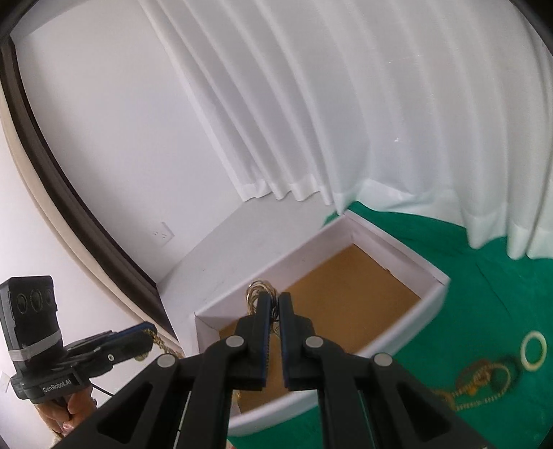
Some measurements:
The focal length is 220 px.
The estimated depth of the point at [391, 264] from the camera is 43 centimeters.
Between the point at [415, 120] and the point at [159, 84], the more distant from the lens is the point at [159, 84].
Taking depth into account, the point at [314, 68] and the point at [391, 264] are 50 centimeters apart.
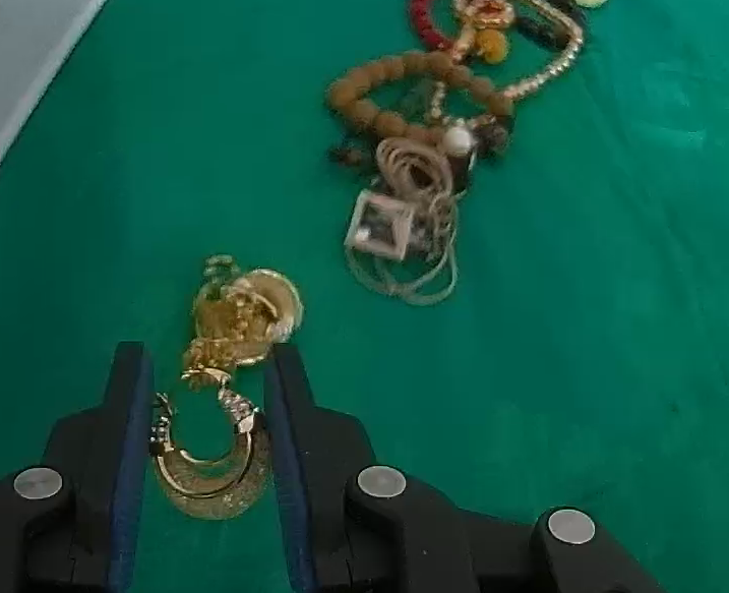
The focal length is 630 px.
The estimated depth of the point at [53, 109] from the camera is 19 centimeters.
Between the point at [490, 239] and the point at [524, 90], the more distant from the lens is the point at [524, 90].
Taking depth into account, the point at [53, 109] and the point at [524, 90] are 22 centimeters apart.
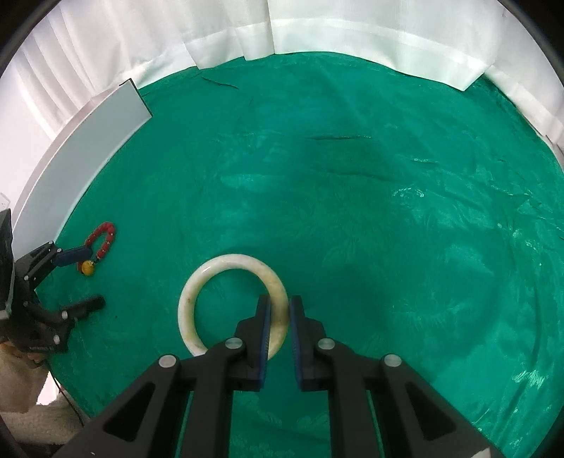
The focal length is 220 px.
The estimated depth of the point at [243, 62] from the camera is 35 centimeters.
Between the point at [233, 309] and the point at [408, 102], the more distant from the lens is the point at [408, 102].
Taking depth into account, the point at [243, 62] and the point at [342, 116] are 33 centimeters apart.
